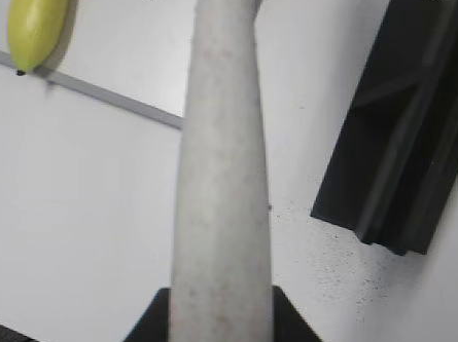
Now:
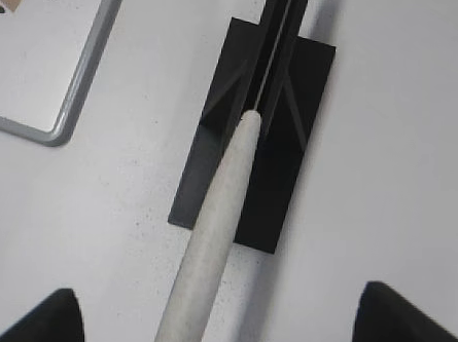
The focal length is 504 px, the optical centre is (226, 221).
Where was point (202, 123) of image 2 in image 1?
[353, 113]
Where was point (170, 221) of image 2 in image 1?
[312, 215]
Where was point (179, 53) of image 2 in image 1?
[330, 32]
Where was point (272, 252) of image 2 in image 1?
[423, 250]
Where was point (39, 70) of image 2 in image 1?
[185, 55]
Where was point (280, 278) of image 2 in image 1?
[431, 282]
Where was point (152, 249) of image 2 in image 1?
[293, 242]
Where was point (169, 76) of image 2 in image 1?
[318, 58]
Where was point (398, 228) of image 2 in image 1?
out of view
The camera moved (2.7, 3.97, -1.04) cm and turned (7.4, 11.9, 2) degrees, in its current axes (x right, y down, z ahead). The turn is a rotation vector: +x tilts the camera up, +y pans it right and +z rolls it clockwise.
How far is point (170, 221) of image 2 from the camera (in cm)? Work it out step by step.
Same point in image 1: (312, 215)
Lens distortion: small
Corrected for the turn = (312, 215) rotated by (-7.4, -11.9, -2) degrees = (207, 279)
Shift in y = 279 - 221 = 58 px
Pixels from centre = 279 - 221 = 58 px
Depth = (focal length × move down - pixels from centre × move ahead) / shift = (504 × 3.97 - 58 × (-1.04)) / 58 = (2000.88 - (-60.32)) / 58 = 2061.2 / 58 = 35.5 cm
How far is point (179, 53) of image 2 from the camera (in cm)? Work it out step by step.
Same point in image 1: (330, 32)
Lens distortion: small
Corrected for the turn = (330, 32) rotated by (-7.4, -11.9, -2) degrees = (217, 105)
Shift in y = 105 - 53 = 52 px
Pixels from centre = 105 - 221 = -116 px
Depth = (focal length × move down - pixels from centre × move ahead) / shift = (504 × 3.97 - (-116) × (-1.04)) / 52 = (2000.88 - 120.64) / 52 = 1880.24 / 52 = 36.2 cm
